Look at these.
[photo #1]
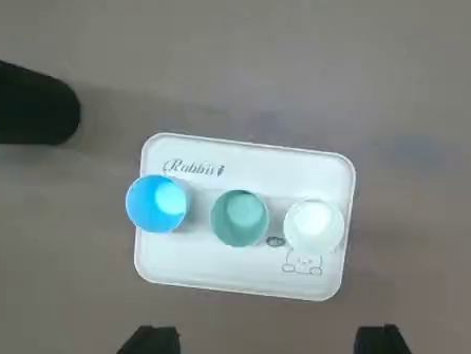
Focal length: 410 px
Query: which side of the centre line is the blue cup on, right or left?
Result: Left
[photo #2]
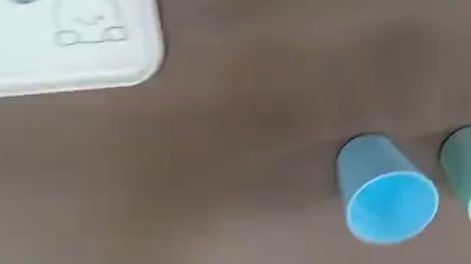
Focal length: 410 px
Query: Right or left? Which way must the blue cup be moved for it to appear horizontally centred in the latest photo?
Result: Left
